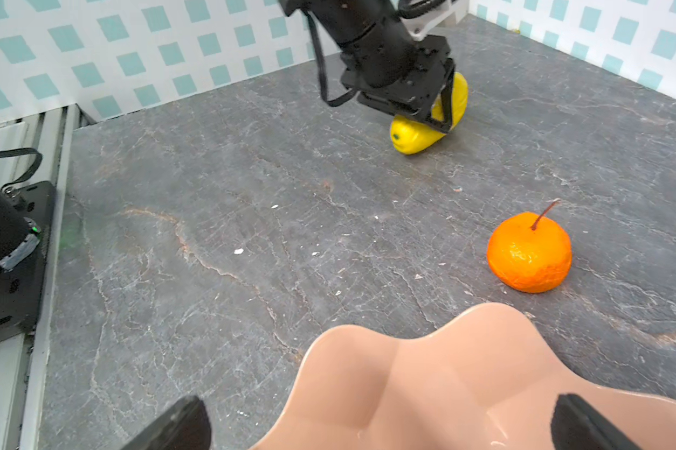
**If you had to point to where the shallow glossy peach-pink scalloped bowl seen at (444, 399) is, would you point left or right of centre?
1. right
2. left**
1

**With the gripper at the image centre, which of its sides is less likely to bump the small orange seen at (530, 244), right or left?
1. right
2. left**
2

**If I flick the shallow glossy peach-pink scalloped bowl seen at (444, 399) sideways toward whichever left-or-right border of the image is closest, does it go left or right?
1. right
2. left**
1

